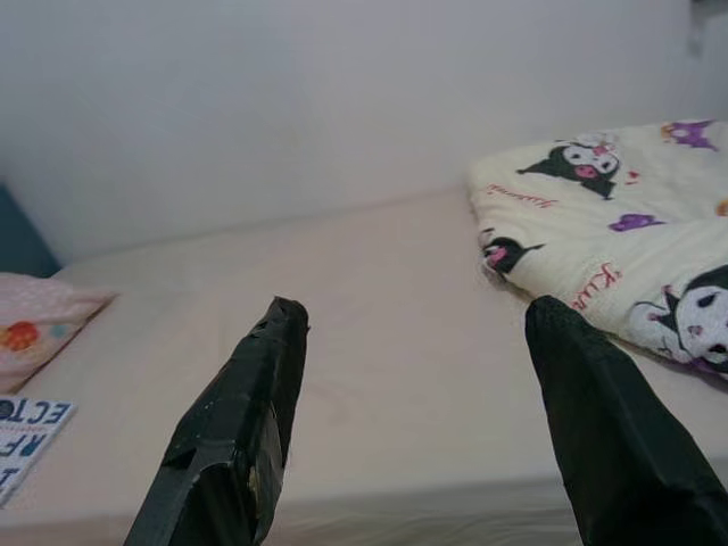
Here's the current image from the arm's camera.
For the point at [284, 315] and the point at [243, 501], how much farther from the camera is the first (cm)? Number only.
2.9
Work out whether the point at [91, 319] or the point at [253, 338] is the more distant one.
point at [91, 319]
What's the z-distance of the point at [88, 350] from the camera (cm)? Number only.
96.8
How far does the point at [601, 338] lie from the point of view of this shot (cm)? Number only.
8.3
What's the camera's distance to the point at [272, 471] (cm)? Number only.
7.4
